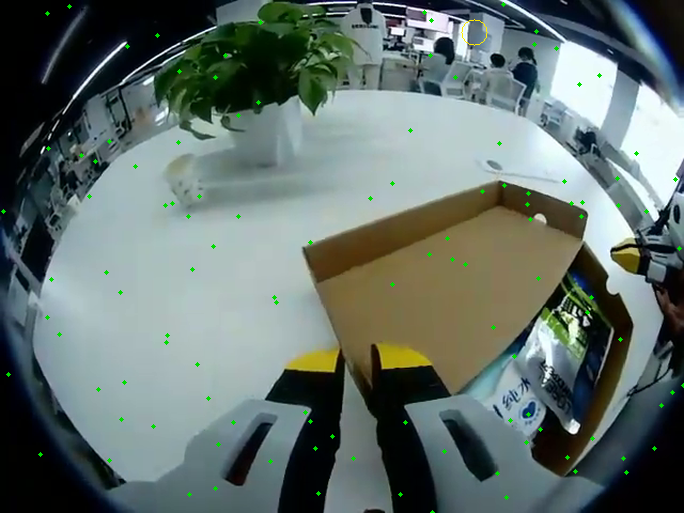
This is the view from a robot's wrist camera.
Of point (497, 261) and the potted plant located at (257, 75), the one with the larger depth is the potted plant located at (257, 75).
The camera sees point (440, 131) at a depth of twenty inches.
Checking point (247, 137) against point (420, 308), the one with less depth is point (420, 308).
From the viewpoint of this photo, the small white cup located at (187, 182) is twelve inches away.
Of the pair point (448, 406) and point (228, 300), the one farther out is point (228, 300).
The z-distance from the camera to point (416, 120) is twenty-two inches.
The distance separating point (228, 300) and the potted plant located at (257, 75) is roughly twelve inches.
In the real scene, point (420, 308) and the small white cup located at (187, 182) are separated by sixteen inches, point to point.
